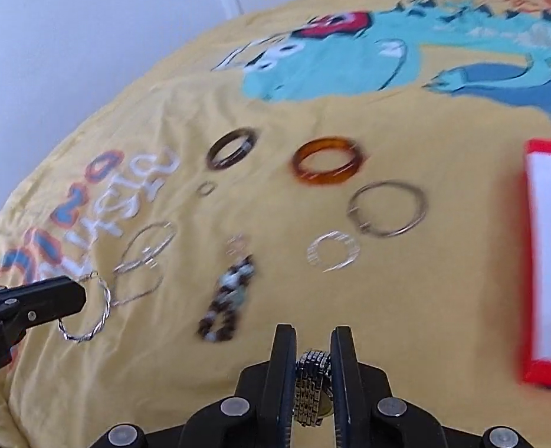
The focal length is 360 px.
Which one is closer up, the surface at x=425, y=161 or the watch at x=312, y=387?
watch at x=312, y=387
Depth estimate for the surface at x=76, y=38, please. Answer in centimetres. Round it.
141
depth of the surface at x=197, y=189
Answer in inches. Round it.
17
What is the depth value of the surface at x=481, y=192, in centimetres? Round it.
28
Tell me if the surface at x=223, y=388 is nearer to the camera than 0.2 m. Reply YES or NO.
NO
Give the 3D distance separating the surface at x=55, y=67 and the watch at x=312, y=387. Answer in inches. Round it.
71
